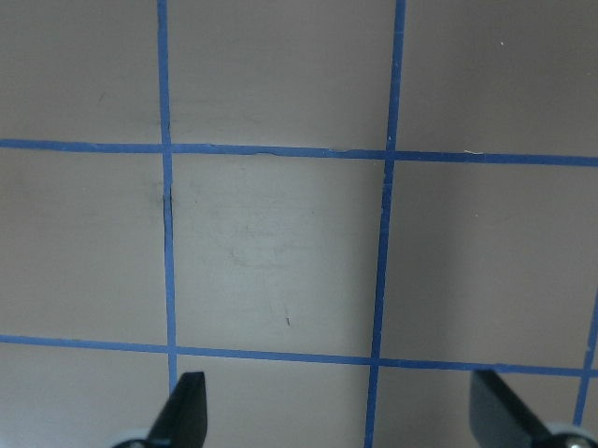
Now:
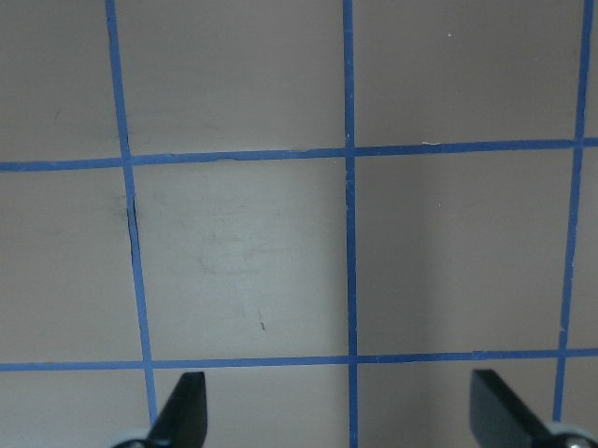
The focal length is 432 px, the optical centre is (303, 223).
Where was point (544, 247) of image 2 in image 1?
[578, 265]
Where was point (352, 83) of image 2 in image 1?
[399, 86]
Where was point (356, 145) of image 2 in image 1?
[397, 148]
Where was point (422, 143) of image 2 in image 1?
[464, 151]
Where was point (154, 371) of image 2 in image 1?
[178, 356]
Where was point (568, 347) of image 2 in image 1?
[593, 367]
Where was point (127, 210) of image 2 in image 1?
[163, 197]
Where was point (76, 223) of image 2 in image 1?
[112, 206]
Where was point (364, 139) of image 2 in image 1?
[406, 143]
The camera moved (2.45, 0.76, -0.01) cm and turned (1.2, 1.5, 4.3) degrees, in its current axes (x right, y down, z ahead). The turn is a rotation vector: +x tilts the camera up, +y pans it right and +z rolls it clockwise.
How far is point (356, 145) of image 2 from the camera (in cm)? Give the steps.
Match in image 1: (397, 148)
Lens distortion: small
Corrected for the turn = (397, 148) rotated by (-1.2, -1.5, -4.3) degrees = (379, 151)
Parallax in x = 379 - 356 = 23 px
Pixels from centre = 379 - 303 = 76 px
Depth = (focal length * move right - pixels from centre * move ahead) / parallax = (432 * 2.45 - 76 * (-0.01)) / 23 = (1058.4 - (-0.76)) / 23 = 1059.16 / 23 = 46.1 cm
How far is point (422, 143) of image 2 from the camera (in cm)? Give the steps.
Match in image 1: (464, 151)
Lens distortion: small
Corrected for the turn = (464, 151) rotated by (-1.2, -1.5, -4.3) degrees = (445, 150)
Parallax in x = 445 - 422 = 23 px
Pixels from centre = 445 - 303 = 142 px
Depth = (focal length * move right - pixels from centre * move ahead) / parallax = (432 * 2.45 - 142 * (-0.01)) / 23 = (1058.4 - (-1.42)) / 23 = 1059.82 / 23 = 46.1 cm
